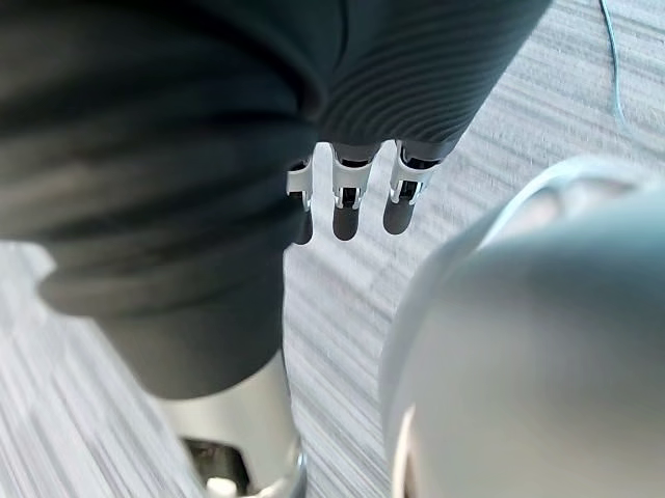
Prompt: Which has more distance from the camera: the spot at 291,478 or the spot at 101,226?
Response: the spot at 291,478

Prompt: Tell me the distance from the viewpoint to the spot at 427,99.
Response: 8.3 cm

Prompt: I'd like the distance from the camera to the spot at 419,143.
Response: 11.9 cm

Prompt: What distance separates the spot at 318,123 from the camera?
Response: 8.1 cm

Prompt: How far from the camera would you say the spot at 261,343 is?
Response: 6.5 cm

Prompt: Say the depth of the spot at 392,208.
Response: 17.4 cm

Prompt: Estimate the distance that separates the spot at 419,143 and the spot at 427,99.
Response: 3.7 cm

